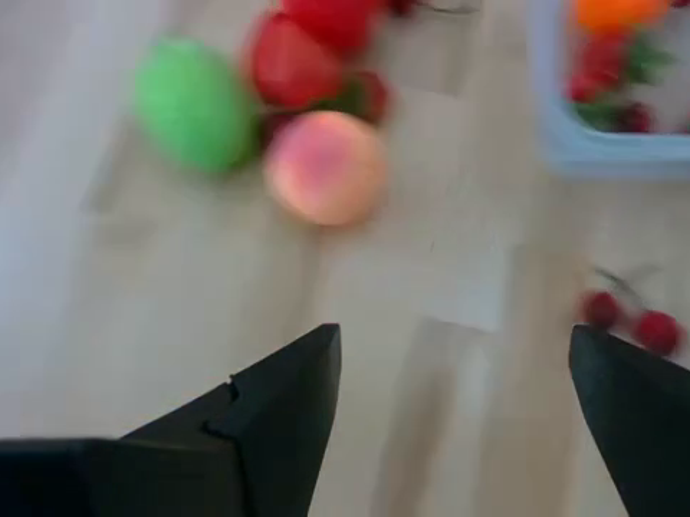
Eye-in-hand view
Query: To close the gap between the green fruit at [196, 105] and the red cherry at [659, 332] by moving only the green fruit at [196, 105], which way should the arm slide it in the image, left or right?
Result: Right
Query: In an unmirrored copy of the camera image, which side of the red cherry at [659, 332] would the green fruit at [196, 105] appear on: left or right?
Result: Left
